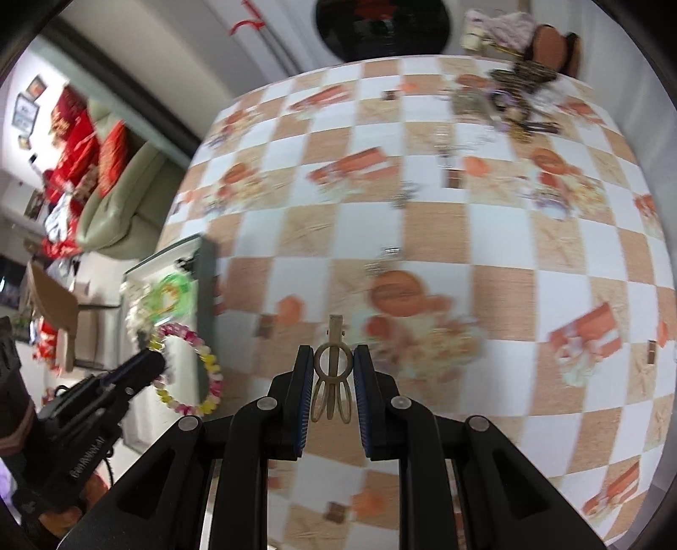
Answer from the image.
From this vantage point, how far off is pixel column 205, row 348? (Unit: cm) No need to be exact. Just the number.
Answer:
16
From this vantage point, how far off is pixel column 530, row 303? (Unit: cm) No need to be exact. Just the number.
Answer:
18
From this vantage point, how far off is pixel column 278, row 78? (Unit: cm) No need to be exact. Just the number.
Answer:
86
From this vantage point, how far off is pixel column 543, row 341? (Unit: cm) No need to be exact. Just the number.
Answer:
16
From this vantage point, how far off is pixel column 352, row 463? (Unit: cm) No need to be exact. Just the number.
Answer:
19
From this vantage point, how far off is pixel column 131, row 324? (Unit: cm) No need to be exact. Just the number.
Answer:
29
